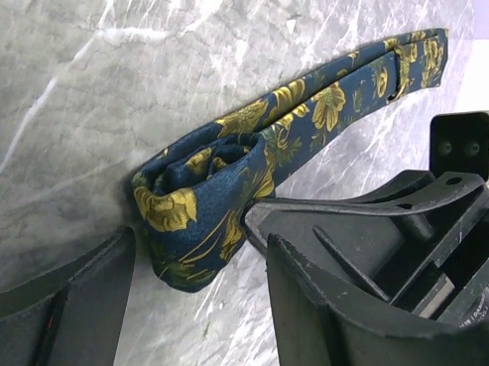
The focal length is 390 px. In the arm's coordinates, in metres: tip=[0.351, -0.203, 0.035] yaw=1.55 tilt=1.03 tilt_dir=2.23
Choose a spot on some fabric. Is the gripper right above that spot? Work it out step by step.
Fabric: at (192, 190)
Where the gripper would land: (197, 240)
Gap right in the image ≈ -0.007 m
Gap up in the image ≈ 0.022 m
Image right, in the arm's axes = (cos(yaw), sin(yaw)) = (cos(1.55), sin(1.55)) = (0.021, 1.000)
Image up, in the arm's axes = (-sin(yaw), cos(yaw)) = (-1.000, 0.021)
Move = gap right · image right + gap up · image up = -0.007 · (0.021, 1.000) + 0.022 · (-1.000, 0.021) = (-0.022, -0.007) m
New position = tip + move = (0.351, -0.203) + (-0.022, -0.007) = (0.329, -0.210) m
Distance to move = √((-0.022)² + (-0.007)²) = 0.023 m
Lined up (within 0.02 m)? 0.023 ≥ 0.02, so no
